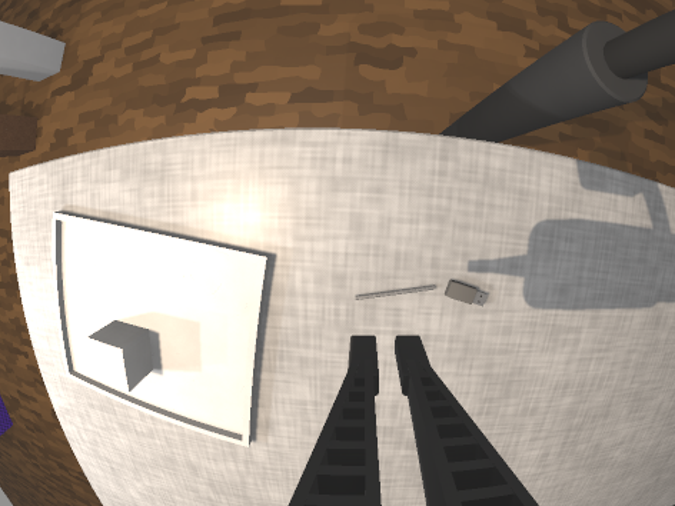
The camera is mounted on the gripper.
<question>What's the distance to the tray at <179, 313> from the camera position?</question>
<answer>Approx. 31.5cm.</answer>
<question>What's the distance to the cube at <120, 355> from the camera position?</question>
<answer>Approx. 27.4cm.</answer>
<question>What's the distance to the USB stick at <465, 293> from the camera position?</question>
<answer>Approx. 28.0cm.</answer>
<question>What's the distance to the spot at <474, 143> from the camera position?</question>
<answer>Approx. 26.5cm.</answer>
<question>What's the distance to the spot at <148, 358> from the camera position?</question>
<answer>Approx. 32.0cm.</answer>
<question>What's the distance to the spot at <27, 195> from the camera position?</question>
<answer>Approx. 31.4cm.</answer>
